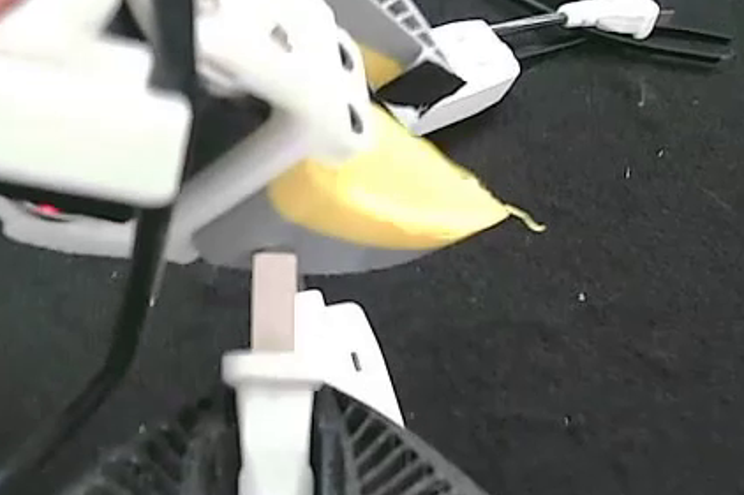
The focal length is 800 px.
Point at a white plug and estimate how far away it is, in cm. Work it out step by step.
Position in the image: (628, 13)
Opposite edges: (571, 2), (658, 16)
Apparent span = √((658 − 571)² + (16 − 2)²) = 88 px
Real span ≈ 3.7 cm
Depth = focal length × real span / apparent span = 800 × 3.7 / 88 = 33.6 cm
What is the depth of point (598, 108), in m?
0.30
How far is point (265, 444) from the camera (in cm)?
11.5
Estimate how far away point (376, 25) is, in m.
0.15
